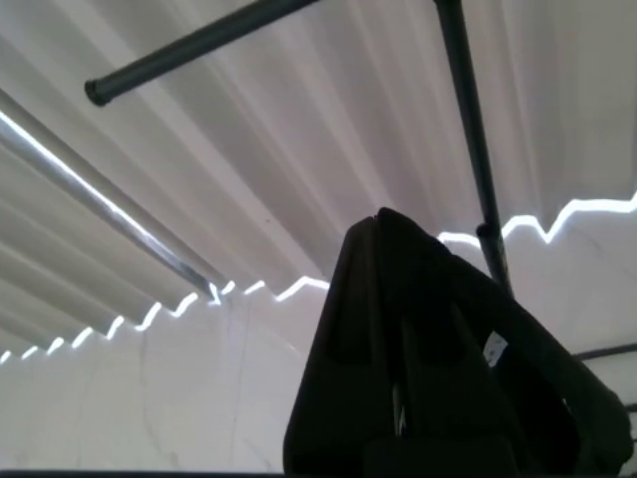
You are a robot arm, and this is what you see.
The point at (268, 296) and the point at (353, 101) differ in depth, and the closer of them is the point at (353, 101).
